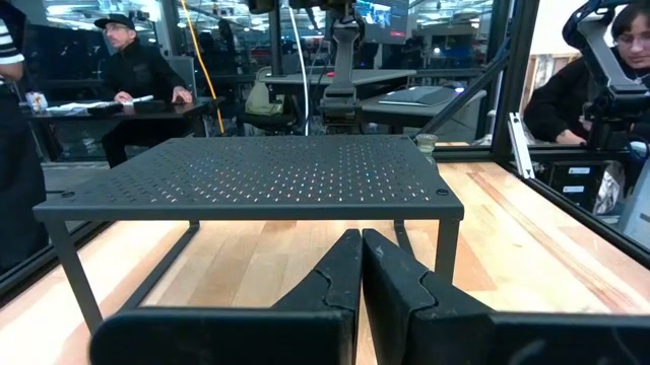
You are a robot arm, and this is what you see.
Going straight from the surface at (196, 30) to the surface at (63, 32) covers 4.4 ft.
Going straight from the surface at (44, 330) to the surface at (439, 28) covers 11.4 ft.
Going straight from the surface at (280, 280) to the surface at (37, 53) covers 13.5 ft.
